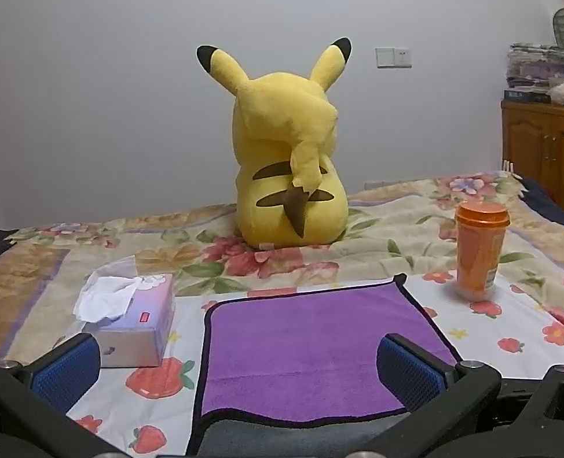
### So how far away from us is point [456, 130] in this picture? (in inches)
Point [456, 130] sits about 77.5 inches away.

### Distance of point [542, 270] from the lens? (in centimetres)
Estimated at 69.4 centimetres.

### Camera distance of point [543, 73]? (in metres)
That's 1.627 metres.

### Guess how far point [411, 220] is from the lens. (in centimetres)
100.0 centimetres, roughly.

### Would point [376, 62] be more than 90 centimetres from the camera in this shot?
Yes

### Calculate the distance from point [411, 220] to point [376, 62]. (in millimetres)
Roughly 1110 millimetres in a straight line.

